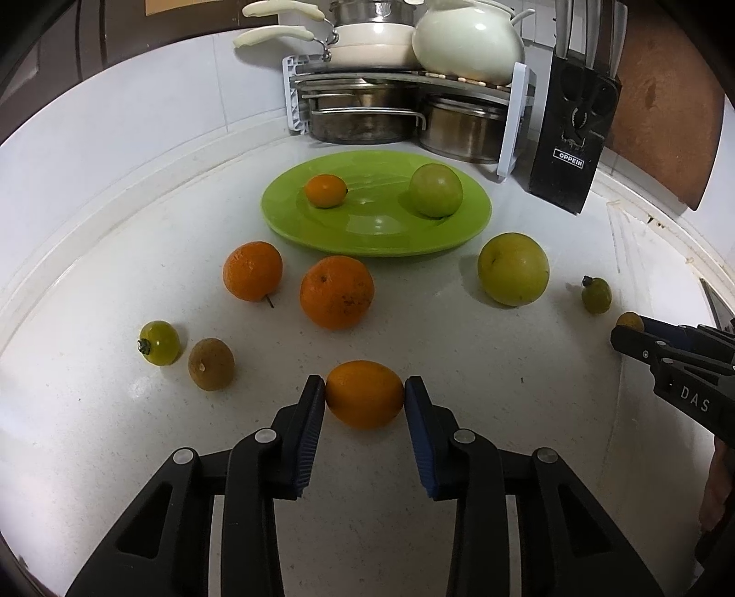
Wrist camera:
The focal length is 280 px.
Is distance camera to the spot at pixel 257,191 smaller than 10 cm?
No
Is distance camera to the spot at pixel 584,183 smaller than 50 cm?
Yes
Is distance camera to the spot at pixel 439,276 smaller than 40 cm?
Yes
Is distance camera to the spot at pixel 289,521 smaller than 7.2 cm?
No
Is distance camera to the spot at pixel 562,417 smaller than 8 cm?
No
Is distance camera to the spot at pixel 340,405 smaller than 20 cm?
Yes
